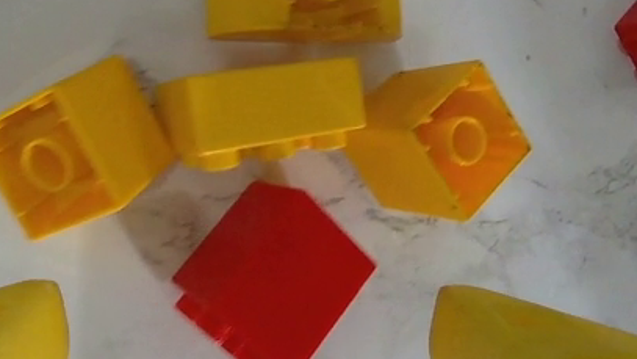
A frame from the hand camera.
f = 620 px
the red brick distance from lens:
15.2 cm
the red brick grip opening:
4.3 cm
